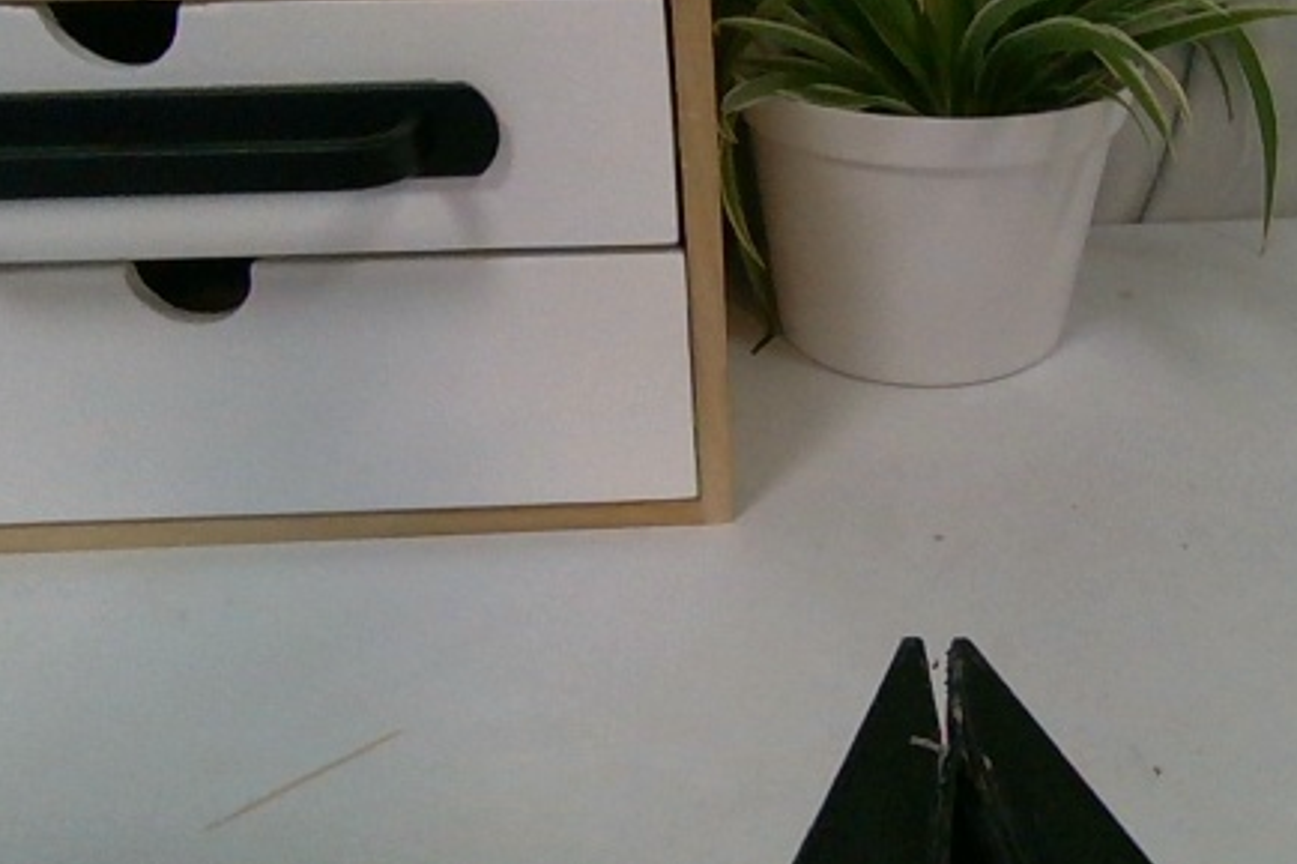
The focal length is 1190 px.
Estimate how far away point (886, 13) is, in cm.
50.5
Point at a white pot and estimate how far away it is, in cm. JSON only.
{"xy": [921, 234], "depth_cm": 49.2}
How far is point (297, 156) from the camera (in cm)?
33.5
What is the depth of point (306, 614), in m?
0.411
